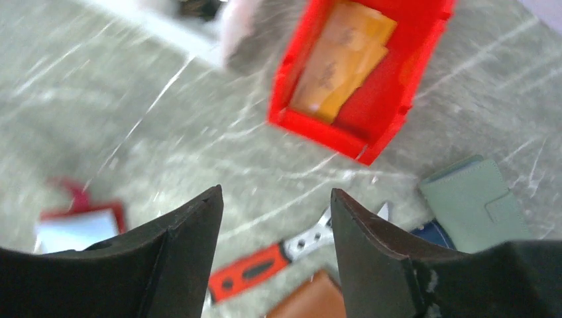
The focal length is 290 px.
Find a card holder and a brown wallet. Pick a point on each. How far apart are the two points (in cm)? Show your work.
Card holder: at (473, 203), depth ≈ 29.7 cm
Brown wallet: at (315, 301), depth ≈ 31.9 cm
Difference across the image ≈ 19.8 cm
Depth difference = 31.9 − 29.7 = 2.2 cm
Distance = √(difference across the image² + depth difference²) = √(19.8² + 2.2²) = 19.9 cm
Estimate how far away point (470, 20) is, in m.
0.323
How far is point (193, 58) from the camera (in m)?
0.345
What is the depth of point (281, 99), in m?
0.280
